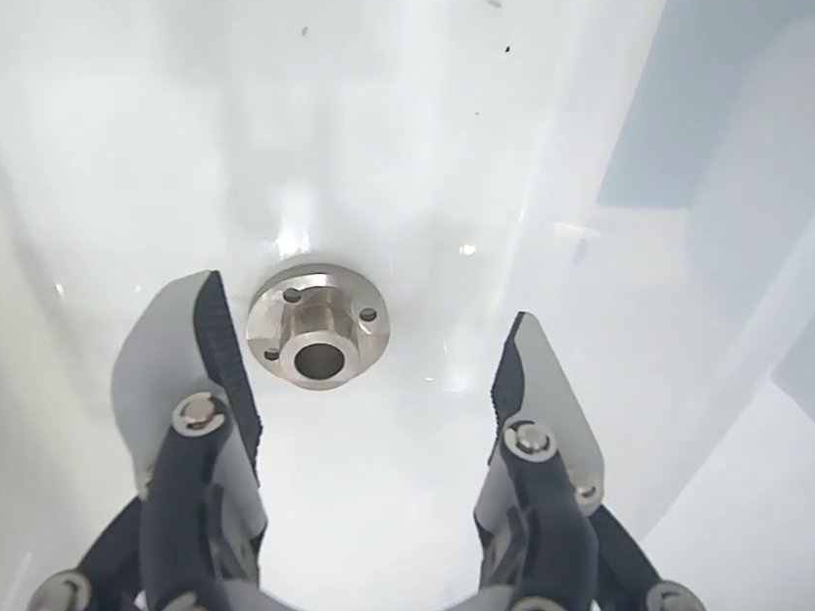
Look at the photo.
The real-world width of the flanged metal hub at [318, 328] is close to 5.3 cm.
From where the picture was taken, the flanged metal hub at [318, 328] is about 16.3 cm away.
